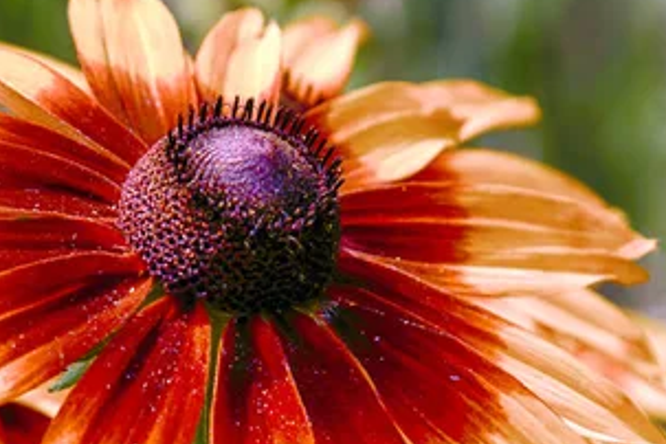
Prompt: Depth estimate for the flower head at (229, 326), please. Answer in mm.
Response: 211 mm

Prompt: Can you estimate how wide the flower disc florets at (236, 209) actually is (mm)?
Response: 19 mm

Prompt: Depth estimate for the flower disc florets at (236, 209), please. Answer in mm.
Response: 211 mm

